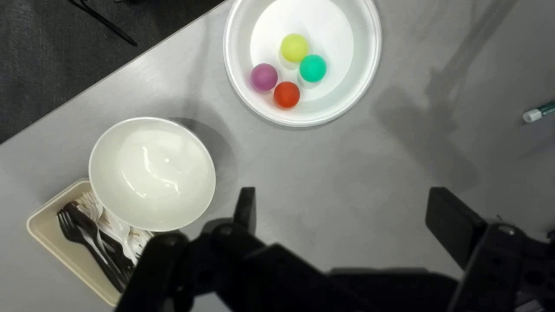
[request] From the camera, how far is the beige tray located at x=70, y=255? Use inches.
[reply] 20.7 inches.
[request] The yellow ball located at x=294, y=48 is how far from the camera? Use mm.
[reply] 440 millimetres.
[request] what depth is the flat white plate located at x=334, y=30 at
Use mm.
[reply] 465 millimetres.
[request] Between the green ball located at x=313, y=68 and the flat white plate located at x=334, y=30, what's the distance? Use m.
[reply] 0.070 metres.
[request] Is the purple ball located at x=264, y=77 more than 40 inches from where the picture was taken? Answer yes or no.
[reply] No.
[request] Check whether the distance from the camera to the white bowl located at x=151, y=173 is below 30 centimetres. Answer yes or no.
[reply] No.
